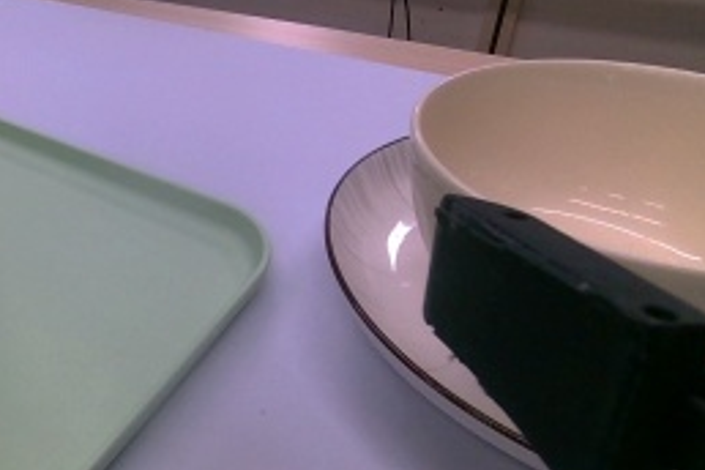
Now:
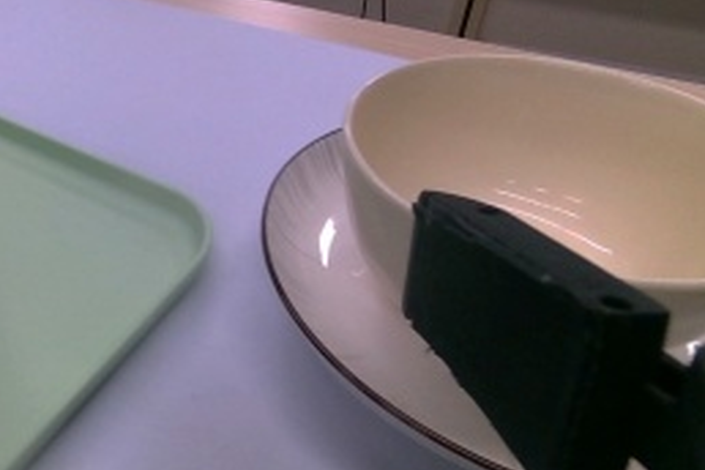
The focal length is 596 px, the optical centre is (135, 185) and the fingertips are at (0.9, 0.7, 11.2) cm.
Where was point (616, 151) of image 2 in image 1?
[699, 154]
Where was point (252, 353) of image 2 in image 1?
[322, 366]
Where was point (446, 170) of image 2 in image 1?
[514, 177]
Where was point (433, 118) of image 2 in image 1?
[498, 124]
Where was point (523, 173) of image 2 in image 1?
[596, 179]
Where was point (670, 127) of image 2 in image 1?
out of view
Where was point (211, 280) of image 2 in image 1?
[271, 296]
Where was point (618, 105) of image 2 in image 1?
[699, 106]
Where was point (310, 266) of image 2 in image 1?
[372, 276]
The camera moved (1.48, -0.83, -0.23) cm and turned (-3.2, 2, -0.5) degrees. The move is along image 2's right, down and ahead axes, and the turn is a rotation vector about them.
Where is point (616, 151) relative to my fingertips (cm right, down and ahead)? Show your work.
Same point in image 1: (699, 154)
Lens distortion: small
Without the rotation = (699, 154) rotated by (3.2, -2, 0.5) degrees = (663, 127)
Parallax in x = 663 - 616 = 47 px
Pixels from centre = 663 - 135 = 528 px
Depth = (focal length × move right - pixels from centre × move ahead) / parallax = (596 × 1.48 - 528 × (-0.23)) / 47 = (882.08 - (-121.44)) / 47 = 1003.52 / 47 = 21.4 cm
Right of the camera ≈ 17.5 cm
Down from the camera ≈ -1.2 cm
From the fingertips = (right, down, depth) - fingertips = (17.5, -1.2, 21.4) - (0.9, 0.7, 11.2) = (16.6, -1.9, 10.2) cm
Would the fingertips close on that exact spot? no
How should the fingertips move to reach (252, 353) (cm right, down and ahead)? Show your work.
Same point in image 1: (322, 366)
Lens distortion: small
Without the rotation = (322, 366) rotated by (3.2, -2, 0.5) degrees = (295, 330)
Parallax in x = 295 - 252 = 43 px
Pixels from centre = 295 - 135 = 160 px
Depth = (focal length × move right - pixels from centre × move ahead) / parallax = (596 × 1.48 - 160 × (-0.23)) / 43 = (882.08 - (-36.8)) / 43 = 918.88 / 43 = 21.4 cm
Right of the camera = (x - centre x) × depth / focal length = (252 - 135) × 21.4 / 596 = 4.2 cm
Down from the camera = (y - centre y) × depth / focal length = (353 - 185) × 21.4 / 596 = 6.0 cm
From the fingertips = (right, down, depth) - fingertips = (4.2, 6.0, 21.4) - (0.9, 0.7, 11.2) = (3.3, 5.3, 10.2) cm
Would the fingertips close on that exact spot? no
